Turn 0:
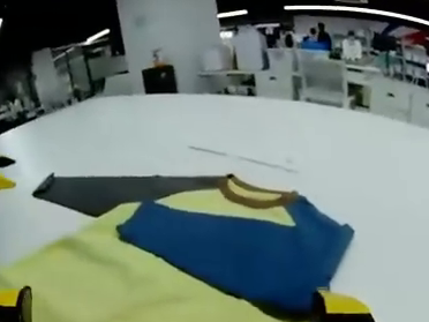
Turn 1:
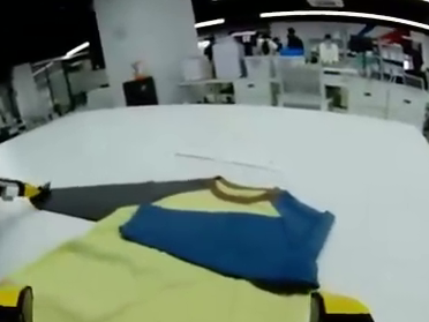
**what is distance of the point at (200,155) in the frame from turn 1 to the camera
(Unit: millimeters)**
It's roughly 625 mm from the lens.

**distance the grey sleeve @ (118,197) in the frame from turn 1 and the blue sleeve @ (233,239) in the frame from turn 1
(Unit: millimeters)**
Best guess: 259 mm.

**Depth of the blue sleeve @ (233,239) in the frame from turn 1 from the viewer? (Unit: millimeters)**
321 mm from the camera.

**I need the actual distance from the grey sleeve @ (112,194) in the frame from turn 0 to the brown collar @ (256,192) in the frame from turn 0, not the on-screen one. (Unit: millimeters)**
My estimate is 260 mm.

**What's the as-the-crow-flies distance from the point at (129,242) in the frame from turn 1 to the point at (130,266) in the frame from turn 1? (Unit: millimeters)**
47 mm

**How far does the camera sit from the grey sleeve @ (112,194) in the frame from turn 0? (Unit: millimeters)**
Maybe 424 mm.

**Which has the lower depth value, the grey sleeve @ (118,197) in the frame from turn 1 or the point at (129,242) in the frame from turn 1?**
The point at (129,242) in the frame from turn 1 is closer.

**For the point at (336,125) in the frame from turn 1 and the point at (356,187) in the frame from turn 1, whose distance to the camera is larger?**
I'd go with the point at (336,125) in the frame from turn 1.

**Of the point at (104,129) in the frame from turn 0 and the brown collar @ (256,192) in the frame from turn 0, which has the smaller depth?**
The brown collar @ (256,192) in the frame from turn 0, I think.

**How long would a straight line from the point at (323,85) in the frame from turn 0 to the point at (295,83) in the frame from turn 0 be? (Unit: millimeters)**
Somewhere around 289 mm.

